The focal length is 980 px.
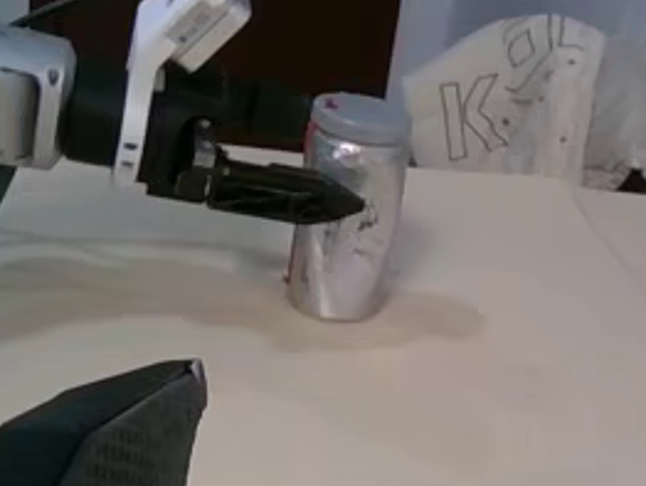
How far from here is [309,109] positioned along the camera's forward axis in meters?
0.520

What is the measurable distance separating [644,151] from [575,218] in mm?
651

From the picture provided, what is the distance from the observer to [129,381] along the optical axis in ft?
0.307

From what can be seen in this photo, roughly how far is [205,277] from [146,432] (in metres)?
0.448

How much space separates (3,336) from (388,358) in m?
0.176

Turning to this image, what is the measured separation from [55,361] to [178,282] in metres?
0.099

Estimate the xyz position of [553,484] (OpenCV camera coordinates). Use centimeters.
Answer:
(10.0, 10.4, 40.8)

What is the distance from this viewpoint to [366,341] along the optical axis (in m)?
0.498

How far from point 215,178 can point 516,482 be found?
0.195 metres

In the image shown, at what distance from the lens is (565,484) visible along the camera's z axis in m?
0.409

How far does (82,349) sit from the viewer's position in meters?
0.454

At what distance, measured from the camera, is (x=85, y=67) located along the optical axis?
0.471 metres

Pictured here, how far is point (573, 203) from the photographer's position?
2.428 ft

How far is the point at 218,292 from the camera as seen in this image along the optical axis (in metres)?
0.521

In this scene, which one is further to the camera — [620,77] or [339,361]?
[620,77]

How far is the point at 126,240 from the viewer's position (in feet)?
1.837

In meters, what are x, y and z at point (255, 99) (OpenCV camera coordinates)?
(-0.031, -0.071, 0.500)

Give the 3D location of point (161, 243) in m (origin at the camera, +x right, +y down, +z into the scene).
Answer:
(-0.087, 0.000, 0.564)

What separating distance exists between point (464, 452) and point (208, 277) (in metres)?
0.181
